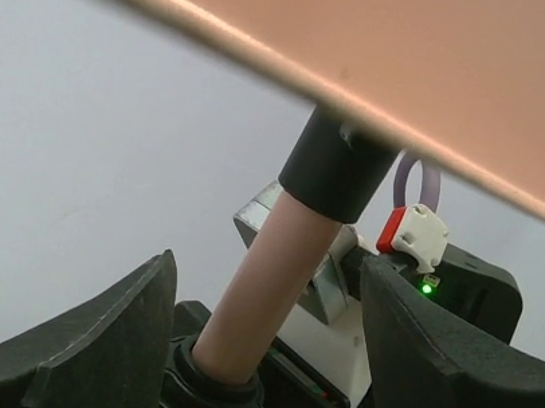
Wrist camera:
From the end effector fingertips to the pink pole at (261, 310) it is 1.3 centimeters.
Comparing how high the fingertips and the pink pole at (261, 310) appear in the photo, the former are higher.
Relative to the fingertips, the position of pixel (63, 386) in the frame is lower.
